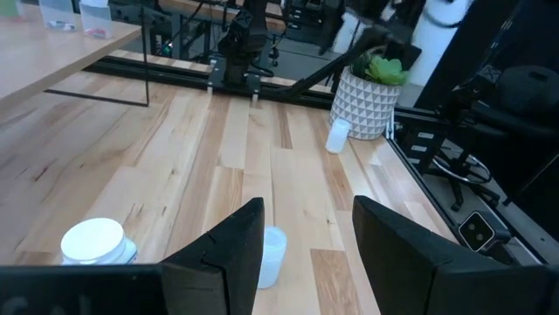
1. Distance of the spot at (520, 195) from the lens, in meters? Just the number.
2.015
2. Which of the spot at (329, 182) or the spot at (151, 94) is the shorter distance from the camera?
spot at (329, 182)
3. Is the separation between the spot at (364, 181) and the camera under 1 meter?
yep
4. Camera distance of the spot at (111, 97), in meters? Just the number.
0.555
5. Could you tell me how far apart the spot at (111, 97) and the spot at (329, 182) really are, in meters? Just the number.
0.455
